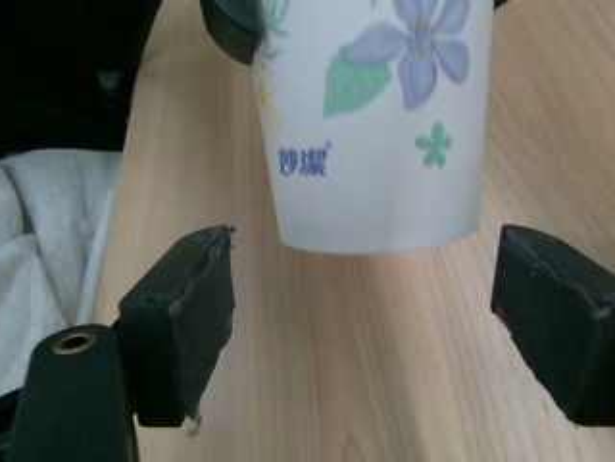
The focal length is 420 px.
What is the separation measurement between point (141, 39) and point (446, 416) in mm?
345

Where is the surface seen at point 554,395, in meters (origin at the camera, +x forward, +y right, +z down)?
(0.075, 0.046, 0.031)

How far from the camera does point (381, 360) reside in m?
0.186

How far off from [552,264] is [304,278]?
0.489 ft

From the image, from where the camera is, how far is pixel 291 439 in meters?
0.177

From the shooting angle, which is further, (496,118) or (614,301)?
(496,118)

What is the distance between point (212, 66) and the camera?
330mm

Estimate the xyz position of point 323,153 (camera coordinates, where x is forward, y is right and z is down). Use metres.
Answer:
(0.093, 0.004, -0.017)

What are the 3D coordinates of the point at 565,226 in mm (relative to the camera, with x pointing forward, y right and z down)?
(201, 129, -2)

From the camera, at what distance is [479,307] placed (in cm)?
19.0

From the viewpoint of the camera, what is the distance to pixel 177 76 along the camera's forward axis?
0.332 meters

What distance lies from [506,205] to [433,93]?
150 millimetres

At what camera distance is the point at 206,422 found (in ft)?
0.619

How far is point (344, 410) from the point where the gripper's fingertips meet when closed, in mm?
98

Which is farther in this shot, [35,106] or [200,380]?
[35,106]

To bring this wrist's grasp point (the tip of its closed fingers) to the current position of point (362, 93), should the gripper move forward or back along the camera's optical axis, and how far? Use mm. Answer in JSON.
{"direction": "back", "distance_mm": 25}

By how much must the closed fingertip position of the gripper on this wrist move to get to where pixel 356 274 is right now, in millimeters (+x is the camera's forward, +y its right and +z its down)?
(100, 10, 16)

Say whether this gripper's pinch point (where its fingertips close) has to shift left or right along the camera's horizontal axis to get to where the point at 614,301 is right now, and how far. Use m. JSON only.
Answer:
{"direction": "right", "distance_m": 0.034}

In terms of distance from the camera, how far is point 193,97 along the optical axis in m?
0.315

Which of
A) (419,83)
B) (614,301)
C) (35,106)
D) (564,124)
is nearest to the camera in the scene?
(614,301)

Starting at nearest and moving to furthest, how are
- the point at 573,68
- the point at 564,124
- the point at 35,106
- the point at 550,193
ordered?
the point at 550,193 < the point at 564,124 < the point at 573,68 < the point at 35,106

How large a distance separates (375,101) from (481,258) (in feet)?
0.463

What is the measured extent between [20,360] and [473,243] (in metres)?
0.231

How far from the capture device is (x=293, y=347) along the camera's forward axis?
0.198m

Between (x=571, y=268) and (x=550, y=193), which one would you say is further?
(x=550, y=193)

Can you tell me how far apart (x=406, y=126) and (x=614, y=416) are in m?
0.065

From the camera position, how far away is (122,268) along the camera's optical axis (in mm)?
244
